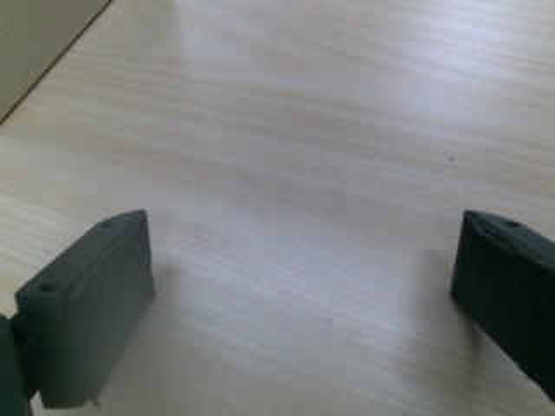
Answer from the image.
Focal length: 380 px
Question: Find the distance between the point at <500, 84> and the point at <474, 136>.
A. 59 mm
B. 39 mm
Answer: B

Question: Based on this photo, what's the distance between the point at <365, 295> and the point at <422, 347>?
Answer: 24 mm

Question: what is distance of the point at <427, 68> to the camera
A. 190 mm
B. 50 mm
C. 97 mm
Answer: A

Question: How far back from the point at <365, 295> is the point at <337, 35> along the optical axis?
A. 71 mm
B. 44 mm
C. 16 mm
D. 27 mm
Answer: A

